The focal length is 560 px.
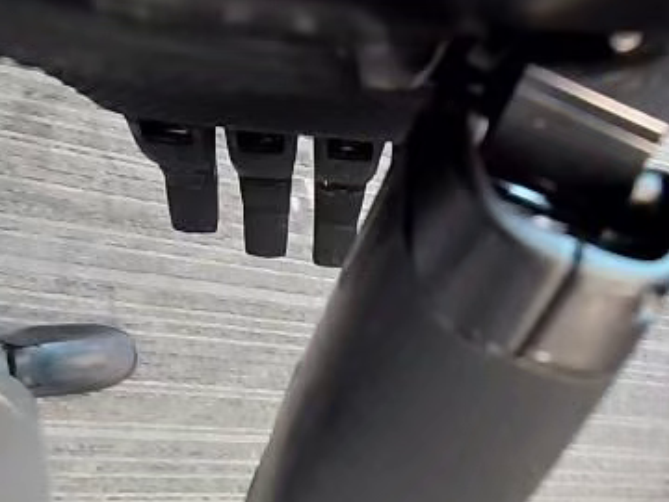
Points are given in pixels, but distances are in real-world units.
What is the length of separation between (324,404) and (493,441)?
0.021m

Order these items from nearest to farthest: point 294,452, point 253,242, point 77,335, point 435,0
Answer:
point 435,0
point 294,452
point 253,242
point 77,335

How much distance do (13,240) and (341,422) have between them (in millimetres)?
639

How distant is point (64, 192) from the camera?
62.3 cm

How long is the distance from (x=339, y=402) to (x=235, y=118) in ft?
0.140

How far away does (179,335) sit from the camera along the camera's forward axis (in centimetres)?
64.1

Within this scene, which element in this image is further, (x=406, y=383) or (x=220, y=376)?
(x=220, y=376)

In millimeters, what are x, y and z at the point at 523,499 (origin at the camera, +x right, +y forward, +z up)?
(24, 71, -32)

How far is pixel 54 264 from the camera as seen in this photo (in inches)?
24.25

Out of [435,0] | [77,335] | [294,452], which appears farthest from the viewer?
[77,335]

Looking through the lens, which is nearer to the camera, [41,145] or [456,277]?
[456,277]

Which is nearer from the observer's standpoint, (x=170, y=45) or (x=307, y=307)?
(x=170, y=45)

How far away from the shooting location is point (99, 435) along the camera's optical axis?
0.613 metres

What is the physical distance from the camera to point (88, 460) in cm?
60.8

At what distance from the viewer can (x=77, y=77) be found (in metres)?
0.069

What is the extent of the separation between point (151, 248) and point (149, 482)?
0.259 m

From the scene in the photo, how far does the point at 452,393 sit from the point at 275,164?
82 millimetres

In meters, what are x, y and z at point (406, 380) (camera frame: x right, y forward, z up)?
(0.008, 0.061, -0.014)

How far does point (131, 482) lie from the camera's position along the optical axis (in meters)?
0.617

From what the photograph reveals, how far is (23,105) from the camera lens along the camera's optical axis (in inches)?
24.44

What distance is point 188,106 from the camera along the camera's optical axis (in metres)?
0.079

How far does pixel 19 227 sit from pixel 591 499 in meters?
0.806

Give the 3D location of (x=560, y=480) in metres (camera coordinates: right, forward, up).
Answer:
(0.313, 0.758, -0.319)
